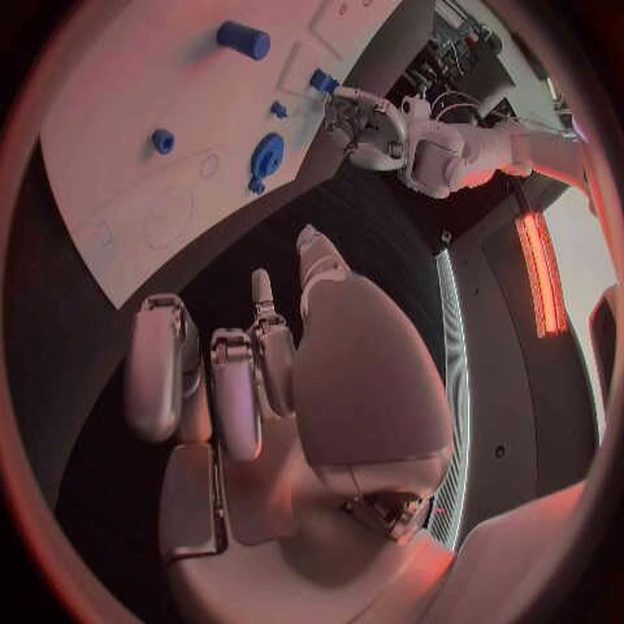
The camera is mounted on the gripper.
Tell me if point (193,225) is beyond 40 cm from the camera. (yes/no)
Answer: no
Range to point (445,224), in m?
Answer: 2.050 m
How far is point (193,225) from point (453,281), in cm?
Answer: 248.1 cm
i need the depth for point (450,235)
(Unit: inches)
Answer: 81.3 in
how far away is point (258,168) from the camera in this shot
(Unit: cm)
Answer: 20.8 cm
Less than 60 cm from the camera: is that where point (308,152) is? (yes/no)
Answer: yes
